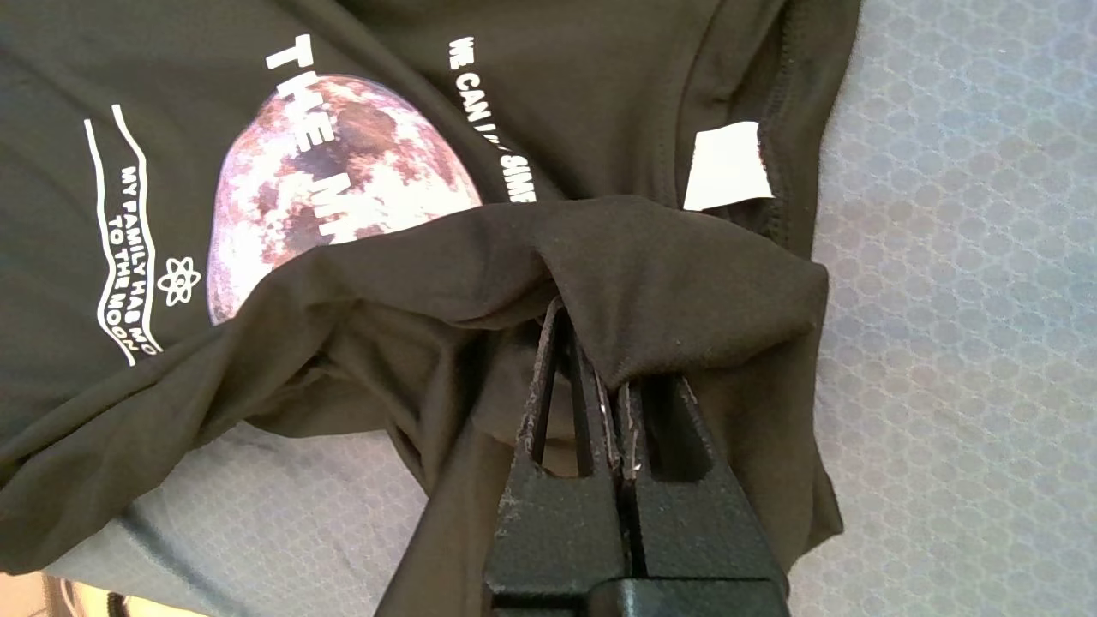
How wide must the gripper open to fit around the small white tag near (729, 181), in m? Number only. 0.021
